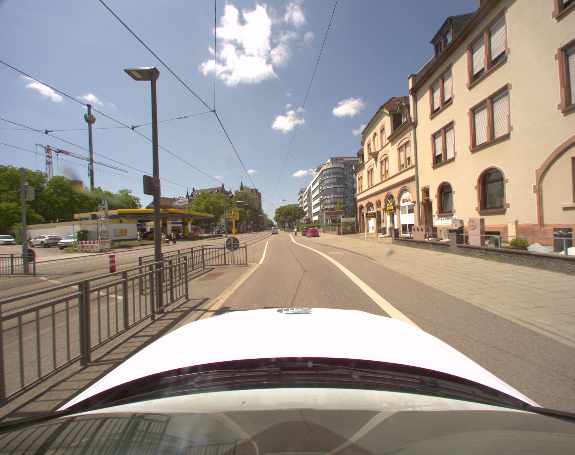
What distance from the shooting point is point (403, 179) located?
60.1ft

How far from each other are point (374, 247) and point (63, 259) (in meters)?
22.0

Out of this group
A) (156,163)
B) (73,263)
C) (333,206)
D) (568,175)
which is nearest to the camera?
(156,163)

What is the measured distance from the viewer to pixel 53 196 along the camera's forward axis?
5567 cm

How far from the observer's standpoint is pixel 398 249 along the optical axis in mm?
11592

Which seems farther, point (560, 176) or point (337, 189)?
point (337, 189)

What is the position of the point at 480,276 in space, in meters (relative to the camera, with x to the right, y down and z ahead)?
(5.00, 1.31, 5.70)

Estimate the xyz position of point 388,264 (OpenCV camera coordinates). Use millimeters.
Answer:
(3719, 1468, 8277)

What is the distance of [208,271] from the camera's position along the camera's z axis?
798 cm

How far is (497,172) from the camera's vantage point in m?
10.8

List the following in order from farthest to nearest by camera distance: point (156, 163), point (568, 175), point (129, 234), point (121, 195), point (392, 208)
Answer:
point (121, 195), point (129, 234), point (392, 208), point (568, 175), point (156, 163)

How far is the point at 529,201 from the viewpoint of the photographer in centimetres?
882

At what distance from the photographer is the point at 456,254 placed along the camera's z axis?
870cm

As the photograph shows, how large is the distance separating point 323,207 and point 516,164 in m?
61.1

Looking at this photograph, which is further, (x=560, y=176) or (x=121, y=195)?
(x=121, y=195)

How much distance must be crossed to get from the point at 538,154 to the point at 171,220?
72.4 meters

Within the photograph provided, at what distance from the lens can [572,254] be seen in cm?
560

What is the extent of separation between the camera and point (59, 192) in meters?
57.8

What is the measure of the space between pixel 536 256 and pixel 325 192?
212 ft

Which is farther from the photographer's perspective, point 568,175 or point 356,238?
point 356,238

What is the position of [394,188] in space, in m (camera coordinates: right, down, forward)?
(9.73, -3.52, 20.42)

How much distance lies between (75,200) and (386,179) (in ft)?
253

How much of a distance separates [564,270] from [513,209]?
5413mm
